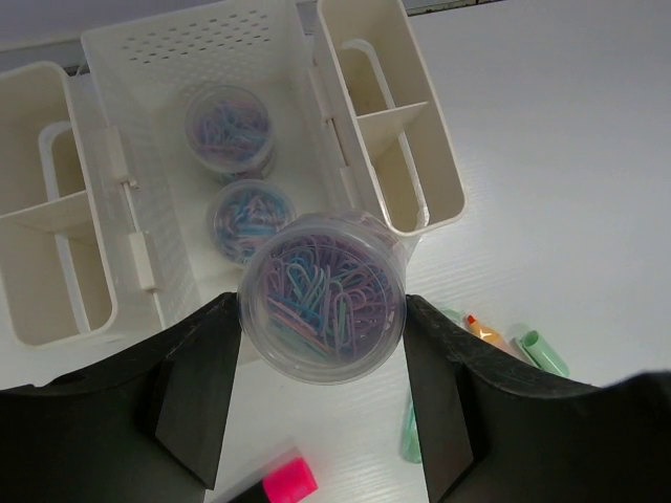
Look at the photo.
What distance is there between the spot at pixel [376, 279] and the spot at pixel [620, 114] (centimetres)? Roughly is fine. Digits only.
34
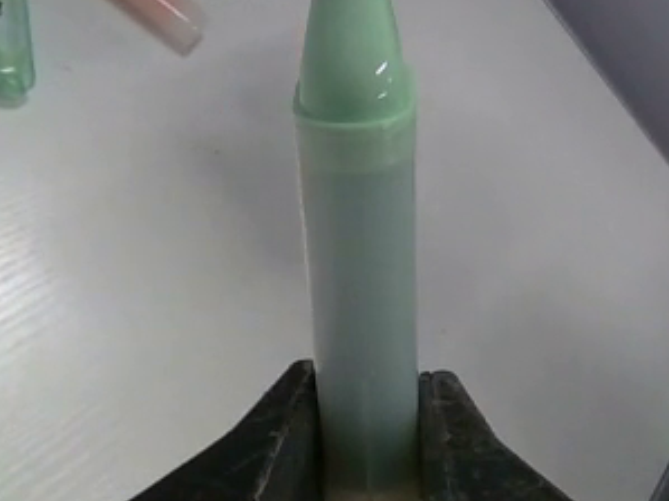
What distance is there between the spot at pixel [236, 374] and the spot at pixel [352, 432] (centimetres)? Roughly is fine. Digits only.
25
